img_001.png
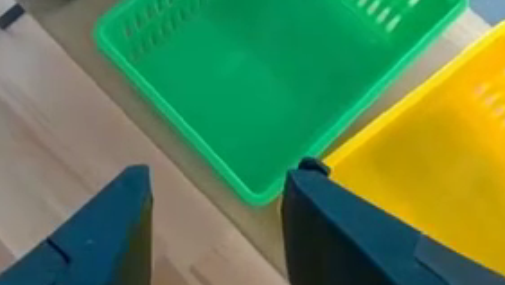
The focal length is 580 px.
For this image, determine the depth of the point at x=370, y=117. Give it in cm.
Approximately 32.9 centimeters.
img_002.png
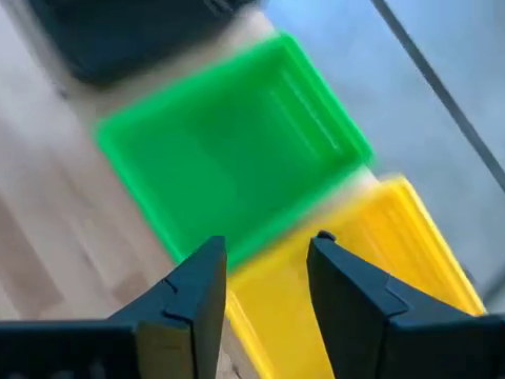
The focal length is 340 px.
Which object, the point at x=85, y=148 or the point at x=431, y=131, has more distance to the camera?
The point at x=431, y=131.
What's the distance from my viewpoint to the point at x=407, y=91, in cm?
Approximately 163.2 centimeters.
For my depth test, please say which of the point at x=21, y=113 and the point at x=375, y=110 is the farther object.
The point at x=375, y=110.
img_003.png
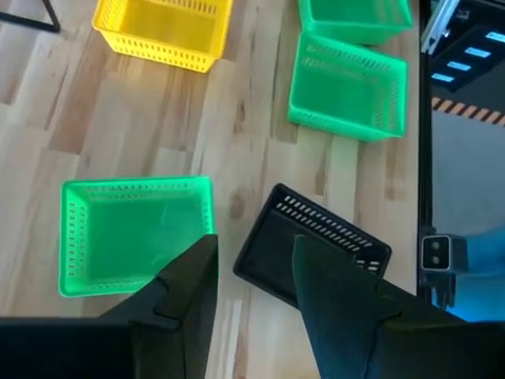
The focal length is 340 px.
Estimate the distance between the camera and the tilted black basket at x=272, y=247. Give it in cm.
Approximately 42.1 centimeters.
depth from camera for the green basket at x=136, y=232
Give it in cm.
Approximately 38.7 centimeters.
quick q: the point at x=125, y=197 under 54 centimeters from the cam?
Yes.
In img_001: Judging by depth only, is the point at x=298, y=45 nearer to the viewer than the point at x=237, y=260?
Yes.
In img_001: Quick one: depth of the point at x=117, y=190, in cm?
Approximately 9.1 centimeters.
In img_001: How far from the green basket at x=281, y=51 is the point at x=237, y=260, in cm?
Approximately 18.7 centimeters.
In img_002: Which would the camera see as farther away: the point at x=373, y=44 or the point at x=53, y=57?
The point at x=373, y=44.
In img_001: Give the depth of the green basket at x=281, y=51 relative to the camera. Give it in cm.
Approximately 33.9 centimeters.
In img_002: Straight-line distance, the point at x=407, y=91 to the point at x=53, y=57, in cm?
Approximately 159.0 centimeters.
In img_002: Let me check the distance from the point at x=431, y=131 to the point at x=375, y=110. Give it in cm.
Approximately 29.7 centimeters.
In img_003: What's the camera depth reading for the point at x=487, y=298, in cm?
Approximately 41.9 centimeters.
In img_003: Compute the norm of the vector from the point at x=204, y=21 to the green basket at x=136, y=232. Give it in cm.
Approximately 30.5 centimeters.
